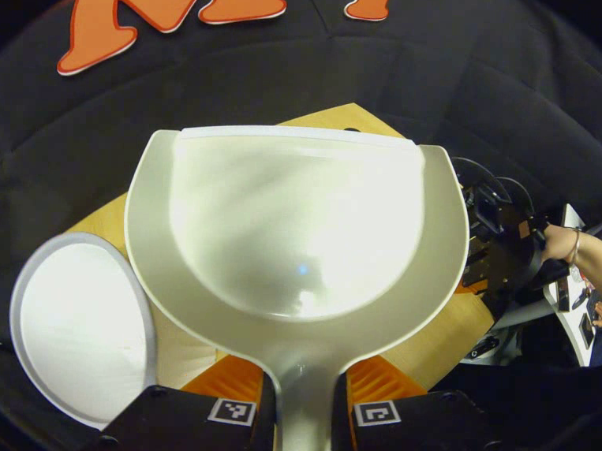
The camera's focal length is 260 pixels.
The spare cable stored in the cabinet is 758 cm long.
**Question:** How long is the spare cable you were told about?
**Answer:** 758 cm

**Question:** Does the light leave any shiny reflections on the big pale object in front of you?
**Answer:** Yes, a small bluish-white glare spot

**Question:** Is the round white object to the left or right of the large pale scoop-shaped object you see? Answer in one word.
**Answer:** Left

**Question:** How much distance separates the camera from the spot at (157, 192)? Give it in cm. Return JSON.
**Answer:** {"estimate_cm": 14.2}

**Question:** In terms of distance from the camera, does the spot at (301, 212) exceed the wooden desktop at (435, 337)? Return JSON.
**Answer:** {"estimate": false}

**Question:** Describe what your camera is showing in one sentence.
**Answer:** A gripper with orange fingers and black-and-white square tags holds a large pale scoop-shaped object above a wooden surface, with a round white object at the left, black fabric behind and a person's arm at the right edge.

